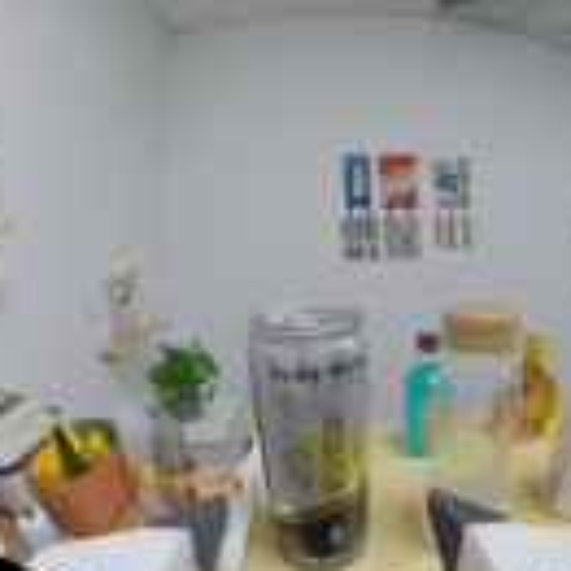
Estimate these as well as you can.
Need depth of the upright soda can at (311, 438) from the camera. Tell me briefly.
0.15 meters.
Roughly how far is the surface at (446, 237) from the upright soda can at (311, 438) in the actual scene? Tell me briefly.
Roughly 1.97 meters.
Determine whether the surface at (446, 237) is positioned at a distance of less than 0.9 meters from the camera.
no
